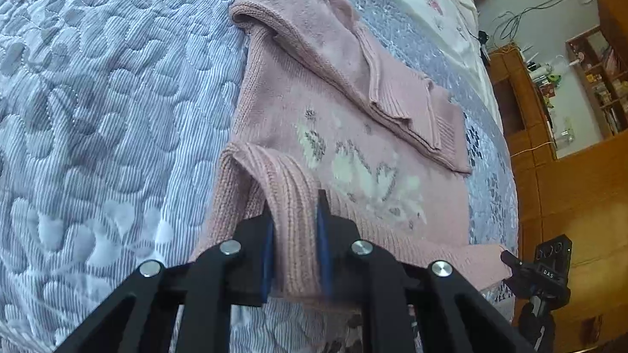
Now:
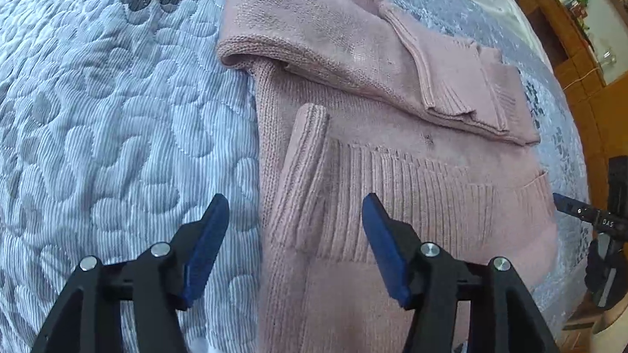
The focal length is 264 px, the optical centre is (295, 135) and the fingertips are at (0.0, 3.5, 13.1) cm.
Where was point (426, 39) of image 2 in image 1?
[384, 58]
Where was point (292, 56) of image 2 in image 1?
[282, 28]
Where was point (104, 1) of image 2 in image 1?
out of view
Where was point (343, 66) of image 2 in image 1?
[314, 49]
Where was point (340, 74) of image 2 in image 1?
[311, 53]
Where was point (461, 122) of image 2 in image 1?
[398, 127]
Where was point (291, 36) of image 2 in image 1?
[285, 17]
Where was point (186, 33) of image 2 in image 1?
out of view
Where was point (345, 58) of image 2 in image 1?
[317, 46]
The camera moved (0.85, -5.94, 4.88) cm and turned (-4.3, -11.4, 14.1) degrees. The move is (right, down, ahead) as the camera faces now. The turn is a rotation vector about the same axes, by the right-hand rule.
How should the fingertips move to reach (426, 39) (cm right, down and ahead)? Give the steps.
In image 1: (384, 58)
Lens distortion: too large to triangulate
Estimated depth ≈ 26.5 cm
Right of the camera ≈ 15.3 cm
Down from the camera ≈ -11.2 cm
Offset = (right, down, depth) - fingertips = (15.3, -11.2, 26.5) - (0.0, 3.5, 13.1) = (15.3, -14.7, 13.4) cm
If I closed now, would that point be between the fingertips? no
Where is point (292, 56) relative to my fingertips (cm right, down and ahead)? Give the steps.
In image 1: (282, 28)
Lens distortion: too large to triangulate
Estimated depth ≈ 16.1 cm
Right of the camera ≈ -0.2 cm
Down from the camera ≈ -5.0 cm
Offset = (right, down, depth) - fingertips = (-0.2, -5.0, 16.1) - (0.0, 3.5, 13.1) = (-0.2, -8.5, 3.0) cm
If I closed now, would that point be between the fingertips? no
